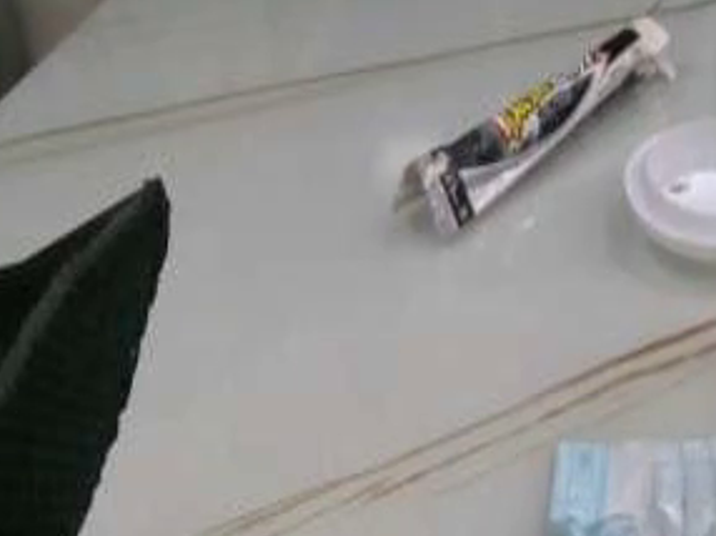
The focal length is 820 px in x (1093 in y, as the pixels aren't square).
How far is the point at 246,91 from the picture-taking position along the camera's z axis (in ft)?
2.072

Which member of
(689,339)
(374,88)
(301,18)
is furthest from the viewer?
(301,18)

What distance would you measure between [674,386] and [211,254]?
0.261m

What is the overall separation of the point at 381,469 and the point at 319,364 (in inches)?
2.65

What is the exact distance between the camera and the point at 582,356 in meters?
0.348

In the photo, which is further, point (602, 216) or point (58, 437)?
point (602, 216)

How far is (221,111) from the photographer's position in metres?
0.613

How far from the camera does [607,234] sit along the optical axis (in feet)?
1.328

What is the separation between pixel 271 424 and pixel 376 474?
5.7cm

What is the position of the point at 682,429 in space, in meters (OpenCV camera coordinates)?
(0.126, 0.047, 0.307)

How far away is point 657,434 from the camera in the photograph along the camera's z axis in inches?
12.07

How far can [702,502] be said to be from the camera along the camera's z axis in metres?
0.270

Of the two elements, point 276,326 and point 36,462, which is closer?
point 36,462

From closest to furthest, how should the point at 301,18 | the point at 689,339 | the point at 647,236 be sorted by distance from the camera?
the point at 689,339, the point at 647,236, the point at 301,18

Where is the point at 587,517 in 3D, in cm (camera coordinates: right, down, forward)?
(8.1, 6.5, 28.2)

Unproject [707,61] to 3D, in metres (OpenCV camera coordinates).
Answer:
(0.234, -0.104, 0.516)

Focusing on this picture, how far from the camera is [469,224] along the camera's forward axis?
43.8 cm

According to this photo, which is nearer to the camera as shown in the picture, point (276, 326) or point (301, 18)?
point (276, 326)

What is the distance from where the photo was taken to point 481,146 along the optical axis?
43.8 cm

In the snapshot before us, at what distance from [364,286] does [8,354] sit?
1.093 feet

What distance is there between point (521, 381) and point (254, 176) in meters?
0.242

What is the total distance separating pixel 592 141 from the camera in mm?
471

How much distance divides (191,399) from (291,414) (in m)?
0.051
